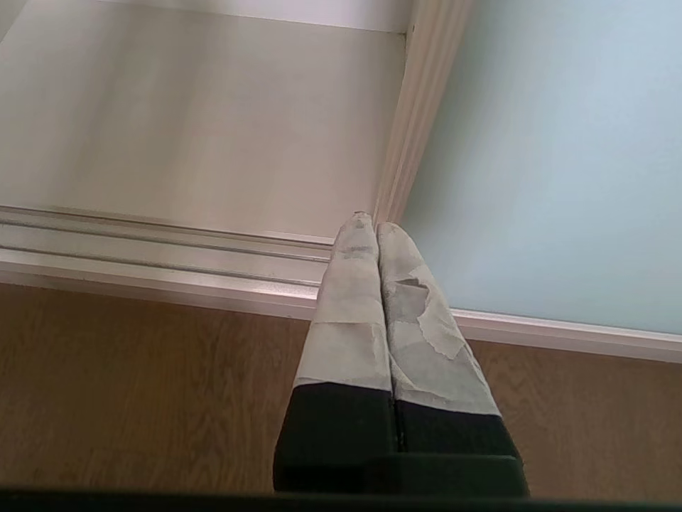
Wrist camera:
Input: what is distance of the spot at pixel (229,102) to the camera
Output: 31.2 in.
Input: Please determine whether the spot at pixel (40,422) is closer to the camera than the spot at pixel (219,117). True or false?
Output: True.
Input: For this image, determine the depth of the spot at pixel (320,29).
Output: 34.6 in.
